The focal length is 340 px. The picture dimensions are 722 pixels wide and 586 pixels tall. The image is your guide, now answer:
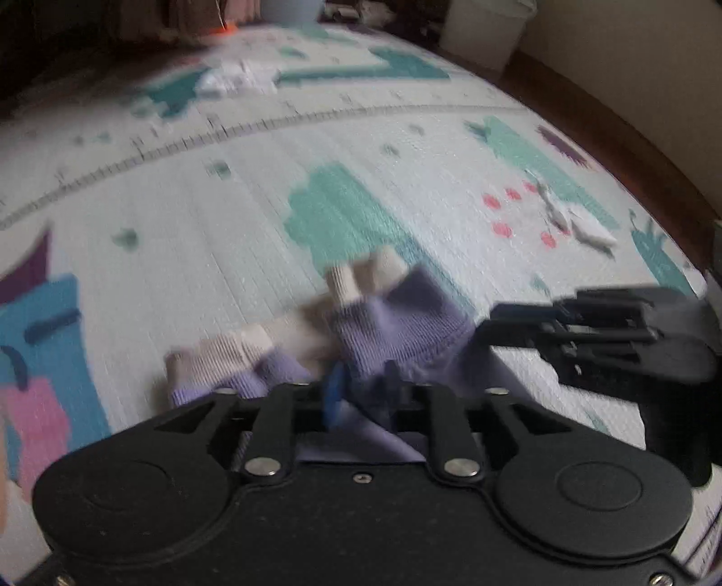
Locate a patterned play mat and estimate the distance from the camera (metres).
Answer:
[202,216], 0.246 metres

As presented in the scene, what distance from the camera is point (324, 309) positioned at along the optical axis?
0.695 feet

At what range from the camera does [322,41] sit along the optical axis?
672 mm

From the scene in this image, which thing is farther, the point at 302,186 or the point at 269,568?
the point at 302,186

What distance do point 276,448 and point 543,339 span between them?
0.471 ft

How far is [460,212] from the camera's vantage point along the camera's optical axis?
0.32 meters

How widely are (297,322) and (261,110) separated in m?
0.31

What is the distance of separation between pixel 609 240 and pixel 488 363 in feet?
1.07

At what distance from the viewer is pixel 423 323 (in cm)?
18.6

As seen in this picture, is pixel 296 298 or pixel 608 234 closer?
pixel 296 298

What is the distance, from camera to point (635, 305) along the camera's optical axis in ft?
0.52

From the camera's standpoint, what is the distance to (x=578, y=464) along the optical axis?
0.05 meters

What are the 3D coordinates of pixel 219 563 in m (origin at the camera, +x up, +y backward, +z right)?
(-0.041, -0.035, -0.022)

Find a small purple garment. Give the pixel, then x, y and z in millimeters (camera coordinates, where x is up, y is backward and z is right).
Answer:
(406, 329), at (-20, -181, 23)

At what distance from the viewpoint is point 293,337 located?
0.643 ft

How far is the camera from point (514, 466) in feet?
0.18

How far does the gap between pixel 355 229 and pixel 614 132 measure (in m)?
1.38

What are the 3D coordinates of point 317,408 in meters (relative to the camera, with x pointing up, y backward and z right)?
(-0.035, -0.095, -0.014)

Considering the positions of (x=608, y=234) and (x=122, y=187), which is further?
(x=608, y=234)
